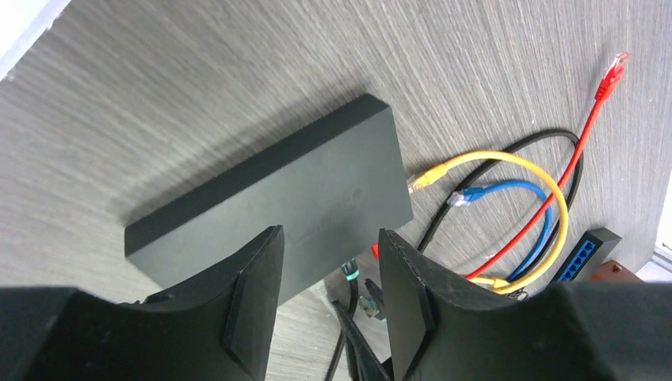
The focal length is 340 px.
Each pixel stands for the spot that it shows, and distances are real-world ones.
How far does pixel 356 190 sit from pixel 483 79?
13.2cm

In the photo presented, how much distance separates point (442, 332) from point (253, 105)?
0.15 m

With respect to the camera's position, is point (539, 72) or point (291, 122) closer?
point (291, 122)

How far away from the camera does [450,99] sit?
0.812ft

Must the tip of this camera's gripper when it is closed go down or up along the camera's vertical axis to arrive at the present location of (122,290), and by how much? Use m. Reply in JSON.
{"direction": "down", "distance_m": 0.041}

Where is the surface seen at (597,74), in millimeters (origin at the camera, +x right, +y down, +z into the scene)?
(247, -110, 320)

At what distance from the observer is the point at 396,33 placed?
20.0 centimetres

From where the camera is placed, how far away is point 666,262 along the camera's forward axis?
2.797 ft

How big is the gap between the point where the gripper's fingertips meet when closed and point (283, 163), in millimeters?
55

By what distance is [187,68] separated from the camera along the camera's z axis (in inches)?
6.24

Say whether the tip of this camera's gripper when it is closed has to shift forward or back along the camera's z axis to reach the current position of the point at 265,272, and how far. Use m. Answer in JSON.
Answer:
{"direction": "back", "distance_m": 0.038}

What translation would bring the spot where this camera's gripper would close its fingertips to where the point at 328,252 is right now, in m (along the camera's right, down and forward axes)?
(-0.002, 0.023, 0.083)

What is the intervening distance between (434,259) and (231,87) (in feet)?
0.89

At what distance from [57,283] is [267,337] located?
144mm

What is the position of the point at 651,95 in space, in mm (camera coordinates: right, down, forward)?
(367, -111, 394)

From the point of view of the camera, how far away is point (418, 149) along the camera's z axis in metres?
0.26

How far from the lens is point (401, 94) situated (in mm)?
224

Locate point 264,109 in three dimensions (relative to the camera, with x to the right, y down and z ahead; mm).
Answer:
(-39, -44, 186)

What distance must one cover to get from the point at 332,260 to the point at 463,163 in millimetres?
144

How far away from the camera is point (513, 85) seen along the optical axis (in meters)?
0.27

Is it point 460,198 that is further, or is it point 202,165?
point 460,198

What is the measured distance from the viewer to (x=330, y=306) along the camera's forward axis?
30.9 cm

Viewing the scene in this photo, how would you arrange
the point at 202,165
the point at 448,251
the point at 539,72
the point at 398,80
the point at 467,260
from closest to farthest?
the point at 202,165
the point at 398,80
the point at 539,72
the point at 448,251
the point at 467,260

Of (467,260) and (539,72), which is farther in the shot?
(467,260)

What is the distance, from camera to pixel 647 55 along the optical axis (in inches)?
13.48

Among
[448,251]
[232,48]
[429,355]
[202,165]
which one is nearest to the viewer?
[429,355]

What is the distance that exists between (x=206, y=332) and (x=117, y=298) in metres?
0.18
